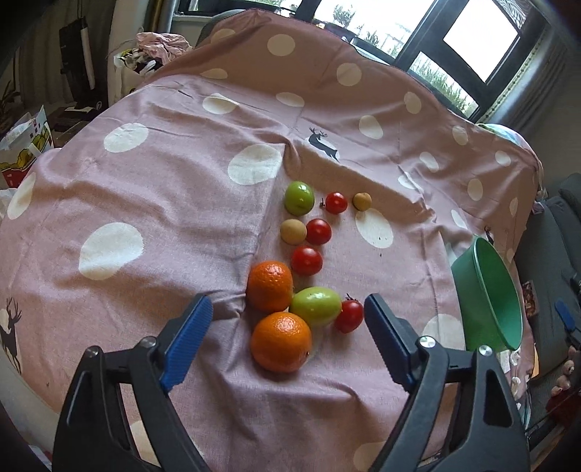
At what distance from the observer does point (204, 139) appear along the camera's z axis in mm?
268

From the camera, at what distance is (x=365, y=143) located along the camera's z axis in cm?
43.2

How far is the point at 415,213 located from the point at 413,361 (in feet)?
1.059

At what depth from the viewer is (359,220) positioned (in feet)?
0.973

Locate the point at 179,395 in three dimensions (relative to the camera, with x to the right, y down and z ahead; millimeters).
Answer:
(-80, 113, 114)

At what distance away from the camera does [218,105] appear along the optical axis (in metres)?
0.321

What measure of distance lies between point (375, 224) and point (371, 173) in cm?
12.0

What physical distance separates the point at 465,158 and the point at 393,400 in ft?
2.284

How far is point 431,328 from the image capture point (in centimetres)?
22.0

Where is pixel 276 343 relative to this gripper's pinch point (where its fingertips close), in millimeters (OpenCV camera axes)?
(-9, 35, 5)

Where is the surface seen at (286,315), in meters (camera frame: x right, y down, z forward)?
(-0.003, 0.056, 0.153)

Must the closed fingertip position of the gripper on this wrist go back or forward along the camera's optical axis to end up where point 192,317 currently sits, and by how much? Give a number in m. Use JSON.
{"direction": "back", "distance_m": 0.042}

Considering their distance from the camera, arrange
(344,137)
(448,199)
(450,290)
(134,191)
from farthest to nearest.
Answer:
(448,199) > (344,137) > (450,290) > (134,191)

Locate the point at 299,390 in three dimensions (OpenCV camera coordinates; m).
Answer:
(0.006, 0.105, 0.126)

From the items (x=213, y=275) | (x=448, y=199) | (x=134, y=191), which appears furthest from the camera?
(x=448, y=199)

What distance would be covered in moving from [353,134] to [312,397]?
471 millimetres

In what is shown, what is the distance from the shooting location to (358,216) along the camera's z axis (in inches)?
11.82

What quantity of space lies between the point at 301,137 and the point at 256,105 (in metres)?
0.119

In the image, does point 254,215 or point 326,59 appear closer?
point 254,215

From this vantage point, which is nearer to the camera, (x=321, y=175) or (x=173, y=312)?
(x=173, y=312)

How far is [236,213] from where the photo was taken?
20.3 centimetres

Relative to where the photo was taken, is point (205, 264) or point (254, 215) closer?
point (205, 264)

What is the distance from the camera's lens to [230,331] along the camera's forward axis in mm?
135

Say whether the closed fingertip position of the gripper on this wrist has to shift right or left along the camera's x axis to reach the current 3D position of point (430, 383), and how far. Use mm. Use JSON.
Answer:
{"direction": "right", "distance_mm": 43}

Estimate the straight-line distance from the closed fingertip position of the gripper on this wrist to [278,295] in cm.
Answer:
3.1

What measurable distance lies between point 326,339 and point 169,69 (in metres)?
0.623

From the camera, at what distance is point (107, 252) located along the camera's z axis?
14.9 cm
